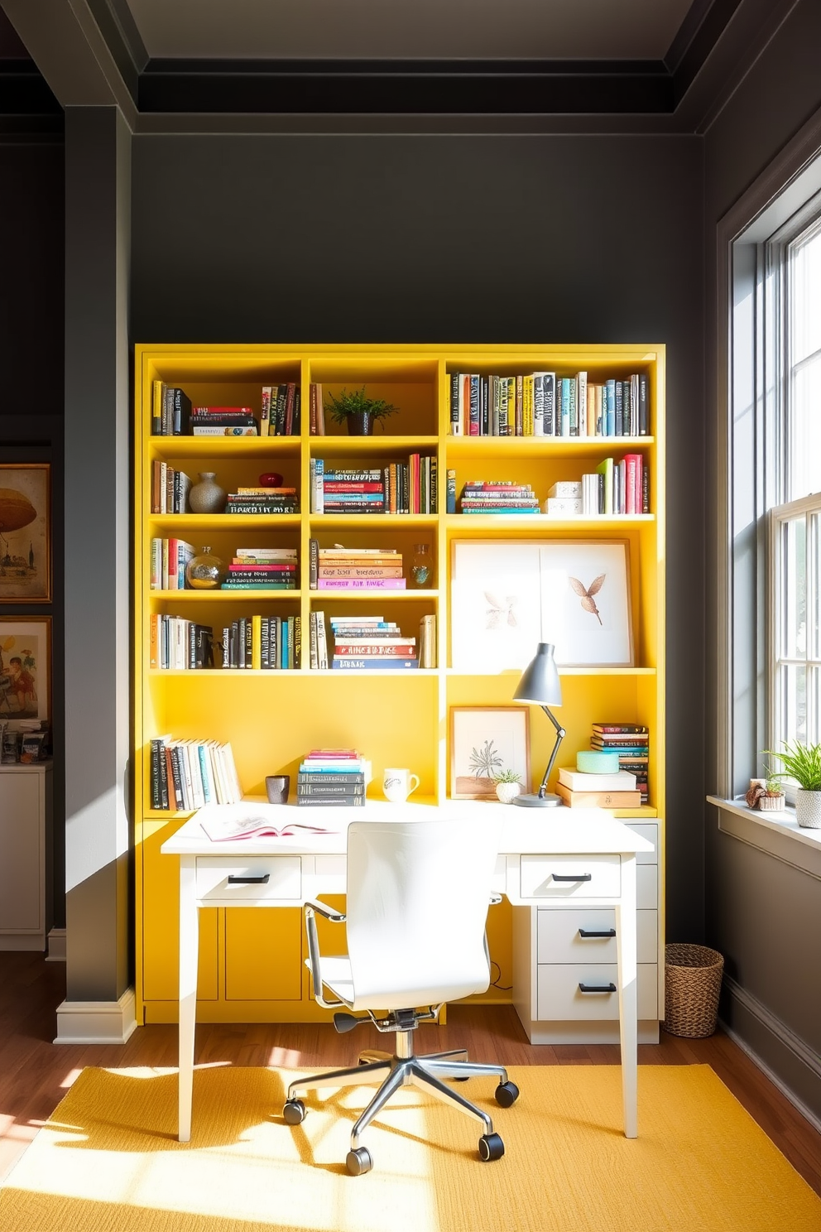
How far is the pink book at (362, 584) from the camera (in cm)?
310.0
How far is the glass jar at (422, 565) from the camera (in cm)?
325.2
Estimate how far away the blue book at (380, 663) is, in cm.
308.0
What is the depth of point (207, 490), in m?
3.150
